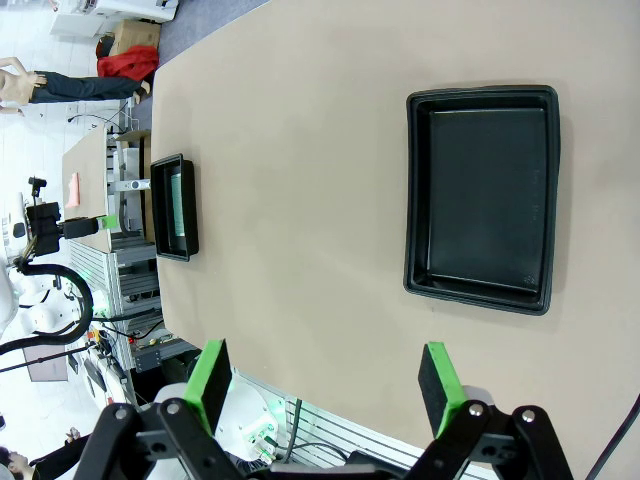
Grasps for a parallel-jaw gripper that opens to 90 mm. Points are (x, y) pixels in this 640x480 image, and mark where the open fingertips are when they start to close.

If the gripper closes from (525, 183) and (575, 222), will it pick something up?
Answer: Yes

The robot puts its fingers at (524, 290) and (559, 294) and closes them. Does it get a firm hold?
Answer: No

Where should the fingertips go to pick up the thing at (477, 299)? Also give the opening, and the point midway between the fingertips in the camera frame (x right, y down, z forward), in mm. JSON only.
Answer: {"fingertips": [[532, 199], [569, 202]], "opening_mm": 34, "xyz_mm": [198, -42, 260]}

